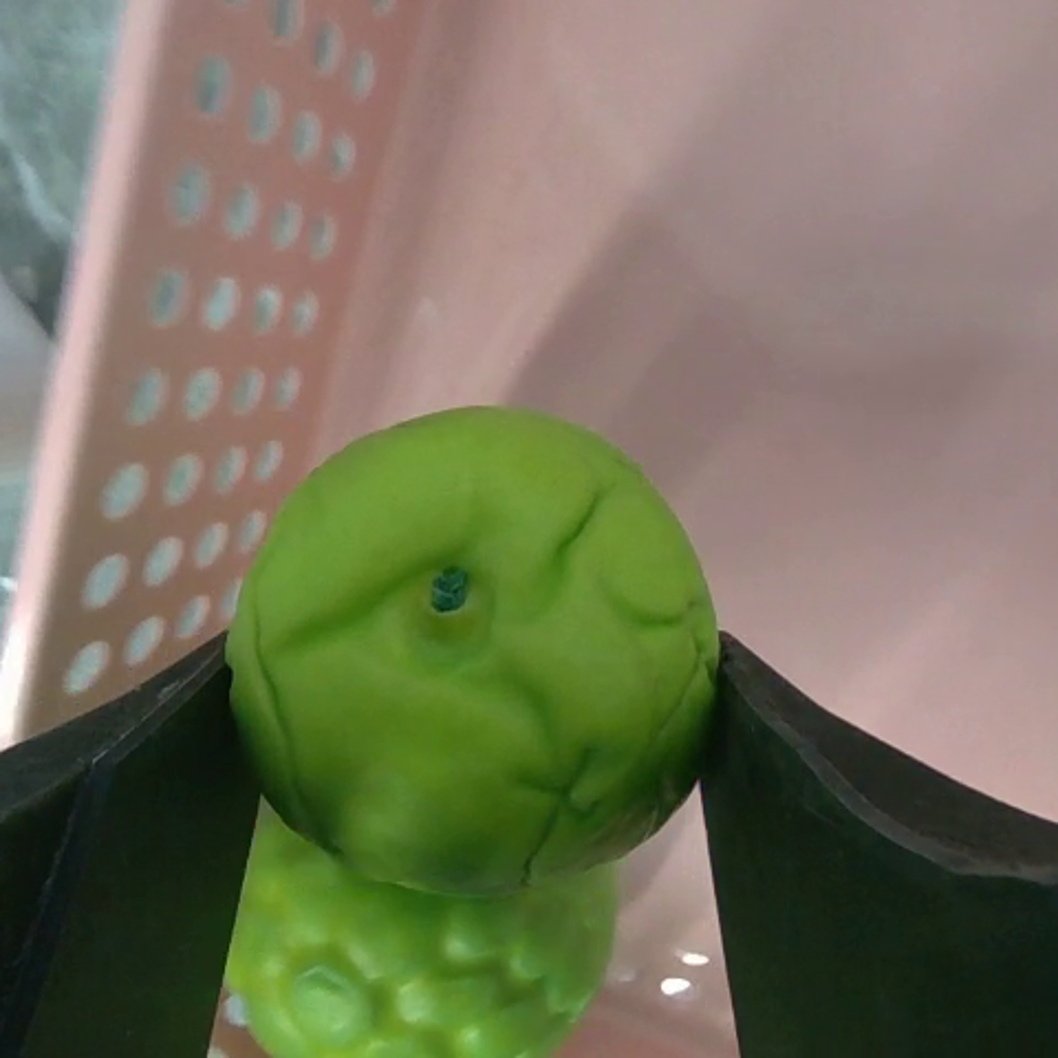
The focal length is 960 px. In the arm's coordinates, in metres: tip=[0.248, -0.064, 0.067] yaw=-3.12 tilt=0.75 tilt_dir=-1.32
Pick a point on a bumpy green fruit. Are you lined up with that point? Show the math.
Bumpy green fruit: at (417, 970)
Spot straight below the gripper: (483, 644)
Gap right in the picture: about -0.007 m
Gap up in the picture: about -0.049 m
Picture right, in the arm's axes = (cos(yaw), sin(yaw)) = (cos(-3.12), sin(-3.12)) = (-1.000, -0.022)
Picture up, in the arm's axes = (-sin(yaw), cos(yaw)) = (0.022, -1.000)
Move = gap right * picture right + gap up * picture up = -0.007 * (-1.000, -0.022) + (-0.049) * (0.022, -1.000) = (0.006, 0.049) m
New position = tip + move = (0.248, -0.064) + (0.006, 0.049) = (0.254, -0.015) m
Length of the move = sqrt(0.006^2 + 0.049^2) = 0.049 m
Lined up (within 0.02 m)? 0.049 >= 0.02, so no
